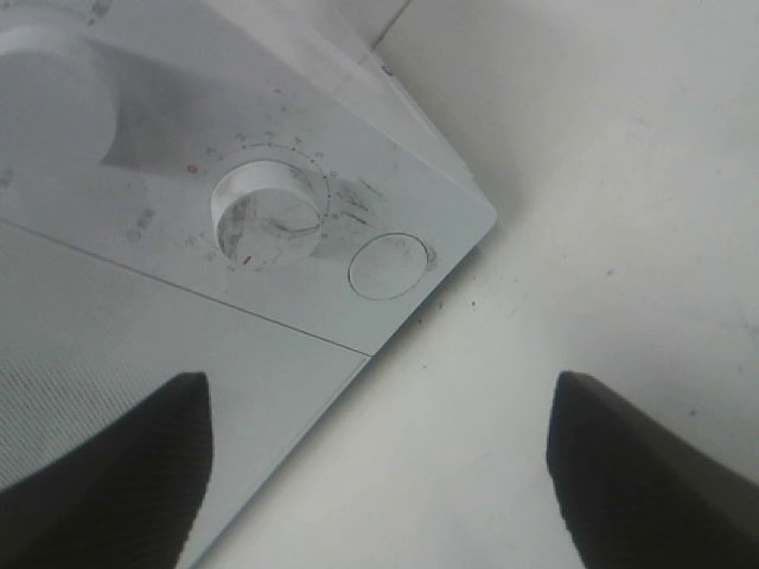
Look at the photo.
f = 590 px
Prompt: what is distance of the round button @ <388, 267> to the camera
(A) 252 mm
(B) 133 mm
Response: A

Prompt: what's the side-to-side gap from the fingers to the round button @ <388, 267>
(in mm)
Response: 6 mm right

